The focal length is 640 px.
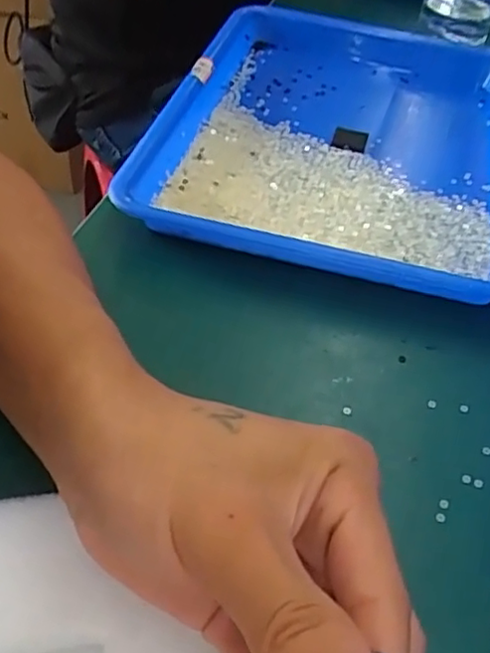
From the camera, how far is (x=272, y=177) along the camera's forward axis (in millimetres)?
436

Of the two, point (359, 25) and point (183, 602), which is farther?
point (359, 25)

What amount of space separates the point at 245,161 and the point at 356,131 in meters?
0.093

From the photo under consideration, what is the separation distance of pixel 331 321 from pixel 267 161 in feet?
0.477

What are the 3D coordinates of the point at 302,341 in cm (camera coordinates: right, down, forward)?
(3.4, 0.9, 37.2)

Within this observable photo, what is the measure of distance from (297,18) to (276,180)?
22.4 centimetres

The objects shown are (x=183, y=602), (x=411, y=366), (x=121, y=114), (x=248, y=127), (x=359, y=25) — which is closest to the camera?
(x=183, y=602)

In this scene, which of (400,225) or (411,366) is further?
(400,225)

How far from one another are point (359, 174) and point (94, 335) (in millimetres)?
273

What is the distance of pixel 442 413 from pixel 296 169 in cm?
20.9

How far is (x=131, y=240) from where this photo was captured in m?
0.390

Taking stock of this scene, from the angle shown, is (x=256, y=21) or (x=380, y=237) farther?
(x=256, y=21)

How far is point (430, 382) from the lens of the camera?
0.326 metres

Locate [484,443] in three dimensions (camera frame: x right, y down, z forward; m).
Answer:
(0.113, 0.055, 0.298)

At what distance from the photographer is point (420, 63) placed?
567mm

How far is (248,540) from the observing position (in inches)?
5.73

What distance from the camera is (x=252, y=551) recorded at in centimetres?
14.3

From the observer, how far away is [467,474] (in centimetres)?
28.7

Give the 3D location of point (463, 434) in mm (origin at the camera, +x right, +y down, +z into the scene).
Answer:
(105, 52, 304)

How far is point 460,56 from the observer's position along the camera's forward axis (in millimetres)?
544

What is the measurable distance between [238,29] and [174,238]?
29.3 cm

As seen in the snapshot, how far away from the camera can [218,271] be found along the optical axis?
1.273 ft

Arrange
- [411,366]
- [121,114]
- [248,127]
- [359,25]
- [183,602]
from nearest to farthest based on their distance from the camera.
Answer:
[183,602] < [411,366] < [248,127] < [359,25] < [121,114]
